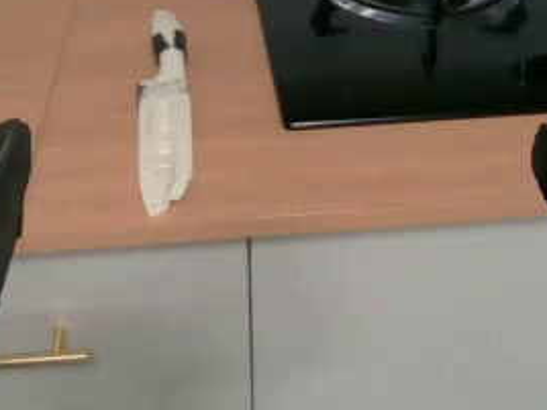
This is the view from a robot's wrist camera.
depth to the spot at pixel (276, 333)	63.5 cm.
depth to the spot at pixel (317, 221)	49.4 cm.
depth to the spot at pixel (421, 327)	66.8 cm.
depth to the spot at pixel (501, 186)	51.4 cm.
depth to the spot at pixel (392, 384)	75.0 cm.
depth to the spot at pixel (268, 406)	74.4 cm.
